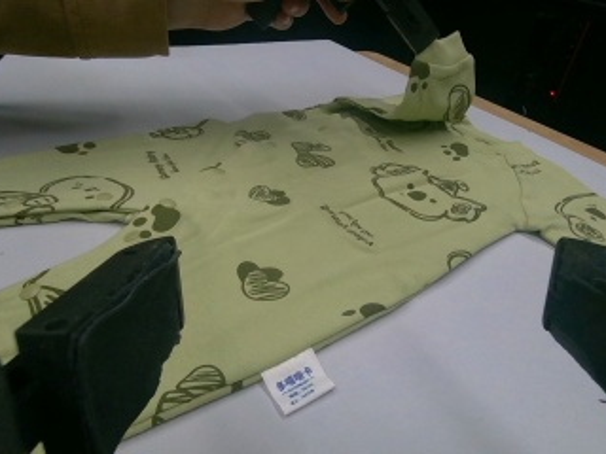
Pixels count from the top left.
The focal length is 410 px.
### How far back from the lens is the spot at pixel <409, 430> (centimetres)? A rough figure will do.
~16 cm

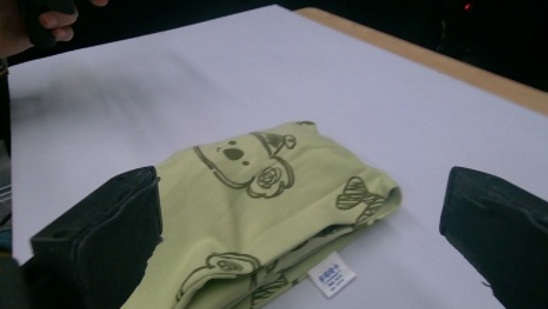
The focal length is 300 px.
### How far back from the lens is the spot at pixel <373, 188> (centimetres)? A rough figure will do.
~23 cm

